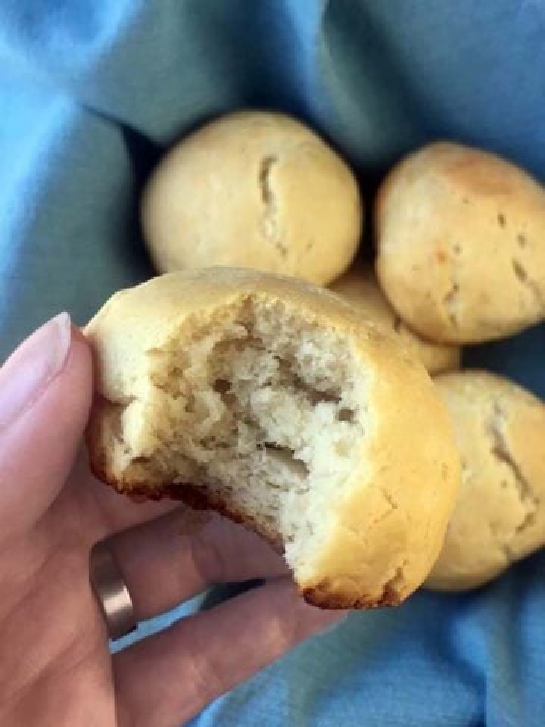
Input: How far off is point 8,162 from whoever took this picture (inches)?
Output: Looks like 14 inches.
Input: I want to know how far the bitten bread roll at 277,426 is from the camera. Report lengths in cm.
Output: Roughly 28 centimetres from the viewpoint.
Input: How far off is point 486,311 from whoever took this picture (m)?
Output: Point 486,311 sits about 0.36 metres away.
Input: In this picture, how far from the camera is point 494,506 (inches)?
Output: 14 inches from the camera.
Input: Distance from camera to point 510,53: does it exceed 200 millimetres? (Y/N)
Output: Y
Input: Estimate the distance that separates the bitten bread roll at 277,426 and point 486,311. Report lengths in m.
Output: ~0.10 metres
